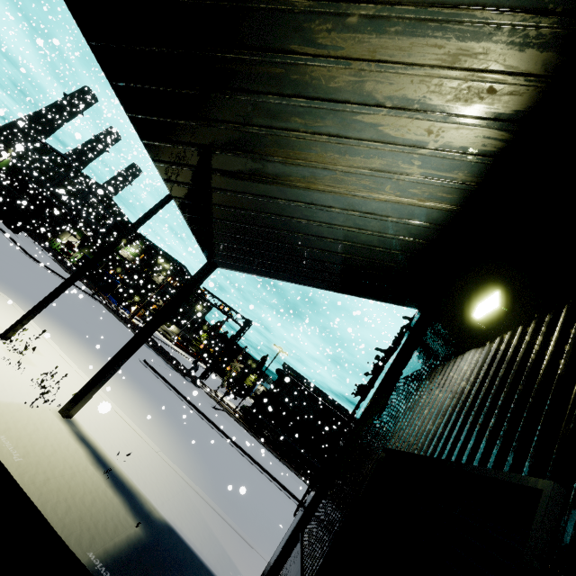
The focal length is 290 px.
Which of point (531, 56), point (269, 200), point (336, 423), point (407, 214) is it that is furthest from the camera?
point (336, 423)

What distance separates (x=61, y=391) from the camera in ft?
26.2

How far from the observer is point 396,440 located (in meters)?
3.84

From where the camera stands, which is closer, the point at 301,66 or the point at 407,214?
the point at 301,66

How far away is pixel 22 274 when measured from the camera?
18672 millimetres

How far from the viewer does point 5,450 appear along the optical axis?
4.79 metres

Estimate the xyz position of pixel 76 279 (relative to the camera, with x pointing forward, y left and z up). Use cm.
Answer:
(898, 661, 27)

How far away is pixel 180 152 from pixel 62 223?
6645 centimetres

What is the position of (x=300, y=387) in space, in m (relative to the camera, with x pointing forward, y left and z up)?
(50.75, -2.14, -17.52)

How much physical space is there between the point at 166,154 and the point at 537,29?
519 cm

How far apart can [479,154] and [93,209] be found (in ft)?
234

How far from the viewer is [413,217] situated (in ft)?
16.6

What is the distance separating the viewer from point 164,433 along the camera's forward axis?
1186cm

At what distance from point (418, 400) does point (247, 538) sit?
7.59 m

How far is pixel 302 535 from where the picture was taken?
546cm

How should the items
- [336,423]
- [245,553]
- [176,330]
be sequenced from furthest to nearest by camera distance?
[176,330] > [336,423] > [245,553]

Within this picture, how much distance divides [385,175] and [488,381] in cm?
321

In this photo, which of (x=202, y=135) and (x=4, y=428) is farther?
(x=4, y=428)

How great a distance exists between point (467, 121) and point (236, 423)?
101ft

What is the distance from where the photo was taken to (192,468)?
10.7m

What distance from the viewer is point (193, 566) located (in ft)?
18.4

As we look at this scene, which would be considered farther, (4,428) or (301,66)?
(4,428)

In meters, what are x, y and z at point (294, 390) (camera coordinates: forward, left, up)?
(52.12, -1.22, -18.49)
